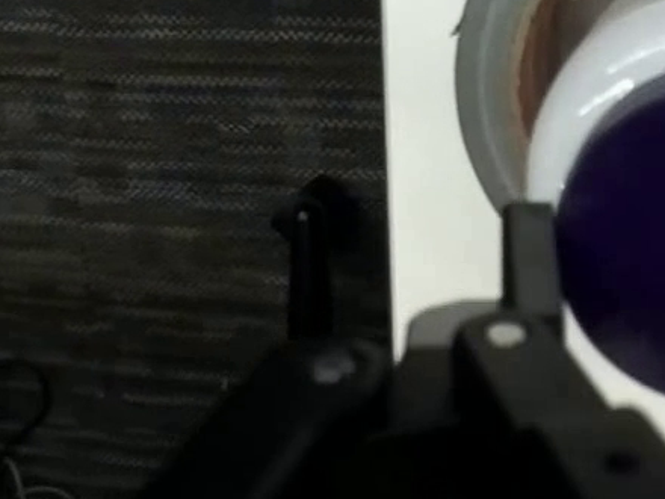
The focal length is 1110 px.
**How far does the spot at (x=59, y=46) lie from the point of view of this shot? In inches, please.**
48.6 inches

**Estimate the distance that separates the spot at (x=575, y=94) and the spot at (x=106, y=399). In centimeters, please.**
123.9 centimeters

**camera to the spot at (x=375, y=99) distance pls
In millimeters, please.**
1132 millimeters

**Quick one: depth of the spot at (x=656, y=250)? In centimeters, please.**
14.5 centimeters

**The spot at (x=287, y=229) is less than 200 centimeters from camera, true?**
yes

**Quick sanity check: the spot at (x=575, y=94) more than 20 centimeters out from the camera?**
no

